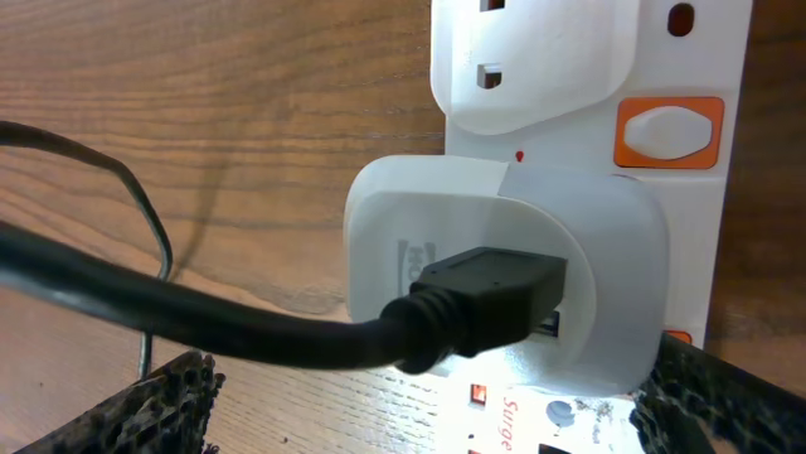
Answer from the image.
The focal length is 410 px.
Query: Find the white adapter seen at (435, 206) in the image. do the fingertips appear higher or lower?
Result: lower
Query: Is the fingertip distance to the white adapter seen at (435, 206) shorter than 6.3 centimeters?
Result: yes
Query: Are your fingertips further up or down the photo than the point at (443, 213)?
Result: down
